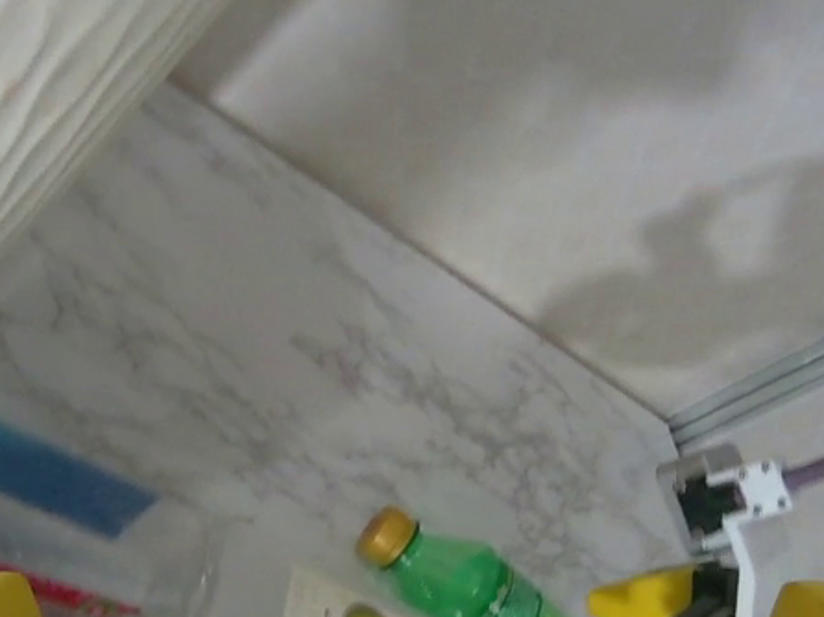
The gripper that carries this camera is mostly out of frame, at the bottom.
<question>Left or right: where is the green bottle near (453,579) relative to the jaws?</question>
<answer>To line up with the green bottle near (453,579), the gripper must shift right.</answer>
